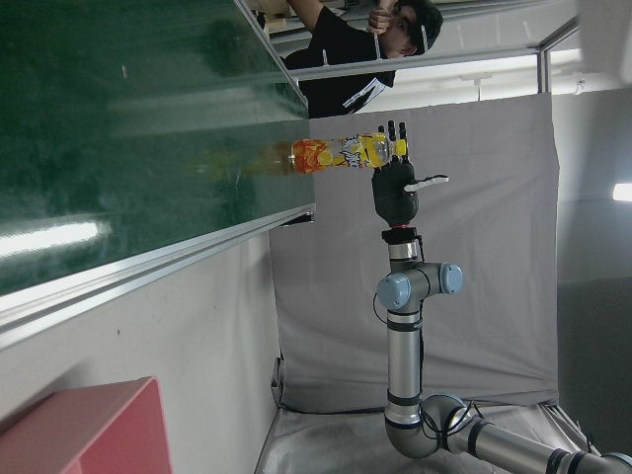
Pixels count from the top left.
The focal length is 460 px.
Which has the larger distance to the camera, the spot at pixel [120, 230] or the spot at pixel [229, 292]?
the spot at pixel [229, 292]
Which has the larger distance to the camera, the spot at pixel [372, 291] or the spot at pixel [102, 69]?
the spot at pixel [372, 291]
Distance of the spot at pixel [341, 448] from camera < 2.7m?
yep
